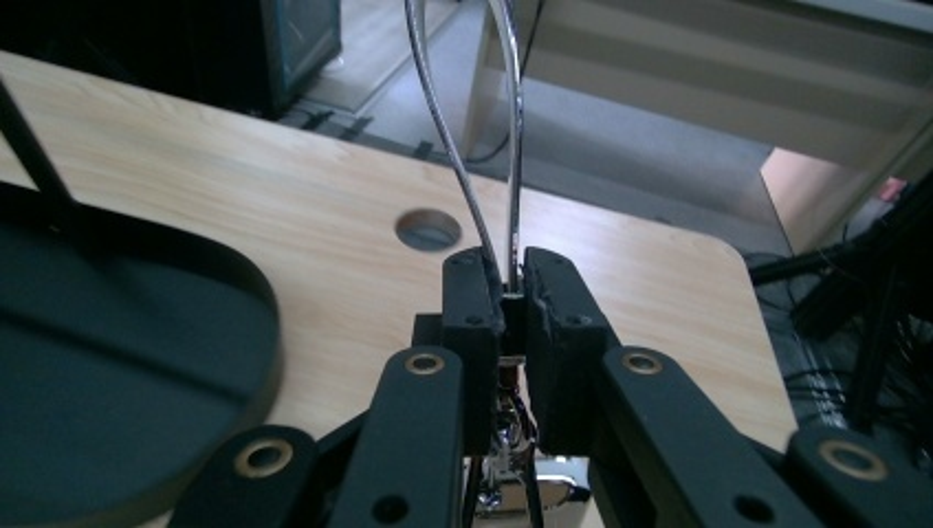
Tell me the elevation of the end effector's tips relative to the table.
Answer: 14.7 centimeters
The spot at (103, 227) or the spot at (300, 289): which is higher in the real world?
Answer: The spot at (103, 227)
